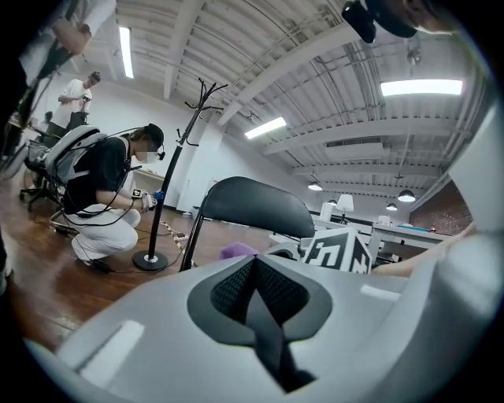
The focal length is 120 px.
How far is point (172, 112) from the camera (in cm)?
224.8
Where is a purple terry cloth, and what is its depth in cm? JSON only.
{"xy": [233, 249], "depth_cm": 21.3}
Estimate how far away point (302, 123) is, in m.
2.501
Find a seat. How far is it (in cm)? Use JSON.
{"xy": [242, 201], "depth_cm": 39.6}
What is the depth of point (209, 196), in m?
0.355
